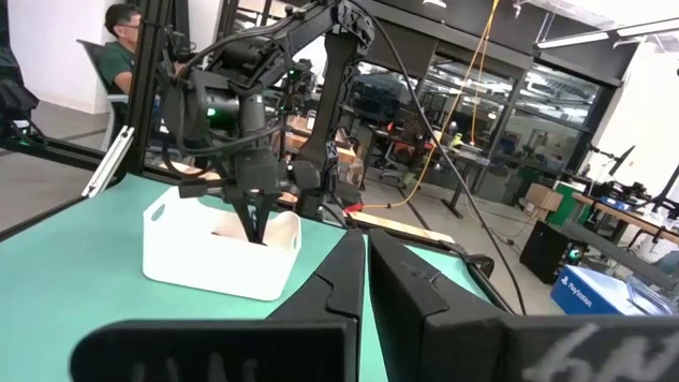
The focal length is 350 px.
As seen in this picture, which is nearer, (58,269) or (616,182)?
(58,269)

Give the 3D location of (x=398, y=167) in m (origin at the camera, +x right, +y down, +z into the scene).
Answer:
(0.736, -0.290, 4.362)

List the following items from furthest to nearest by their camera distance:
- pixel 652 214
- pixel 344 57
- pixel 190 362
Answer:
pixel 652 214
pixel 344 57
pixel 190 362

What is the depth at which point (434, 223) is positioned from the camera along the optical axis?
3.52m

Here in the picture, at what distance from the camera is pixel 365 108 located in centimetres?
421.3

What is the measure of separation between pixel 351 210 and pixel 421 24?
3801 millimetres

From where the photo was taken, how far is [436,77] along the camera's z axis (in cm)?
424.2

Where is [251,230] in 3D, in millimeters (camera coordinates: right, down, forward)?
(-115, 51, 458)

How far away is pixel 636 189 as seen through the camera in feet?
10.20

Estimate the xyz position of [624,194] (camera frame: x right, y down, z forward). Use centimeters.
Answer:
(258.2, 3.4, 312.8)

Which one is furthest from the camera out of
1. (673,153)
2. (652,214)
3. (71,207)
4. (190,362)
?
(673,153)

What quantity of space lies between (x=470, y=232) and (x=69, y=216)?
3577 mm

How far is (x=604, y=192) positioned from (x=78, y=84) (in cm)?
525.7

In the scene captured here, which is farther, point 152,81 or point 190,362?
point 152,81

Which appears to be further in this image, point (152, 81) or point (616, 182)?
point (616, 182)

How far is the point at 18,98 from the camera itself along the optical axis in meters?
0.63

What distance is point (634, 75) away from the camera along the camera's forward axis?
4197 mm

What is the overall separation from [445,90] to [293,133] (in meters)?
3.19

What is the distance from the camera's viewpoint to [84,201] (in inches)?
21.45

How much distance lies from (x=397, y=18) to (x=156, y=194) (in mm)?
3953

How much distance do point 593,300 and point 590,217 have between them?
149.93 inches

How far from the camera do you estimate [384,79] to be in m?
4.13

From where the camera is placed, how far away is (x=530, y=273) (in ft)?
10.26
